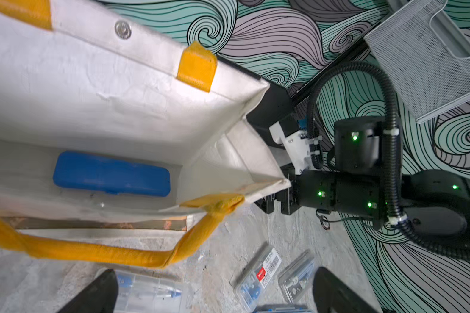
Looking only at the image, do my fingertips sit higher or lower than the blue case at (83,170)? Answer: The fingertips are lower in the image.
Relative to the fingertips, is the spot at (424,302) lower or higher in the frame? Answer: In the frame, the spot at (424,302) appears lower than the fingertips.
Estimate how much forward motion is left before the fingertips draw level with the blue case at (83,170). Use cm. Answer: 17.7 centimeters forward.
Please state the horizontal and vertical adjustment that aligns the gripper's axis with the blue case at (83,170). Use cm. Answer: Go 18.1 centimeters left and 4.7 centimeters down.
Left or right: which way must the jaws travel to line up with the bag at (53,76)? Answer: The answer is left.
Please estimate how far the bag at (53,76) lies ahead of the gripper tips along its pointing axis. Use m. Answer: About 0.122 meters along the axis.
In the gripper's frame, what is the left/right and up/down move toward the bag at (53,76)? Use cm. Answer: It's 13.9 centimeters left and 7.1 centimeters up.
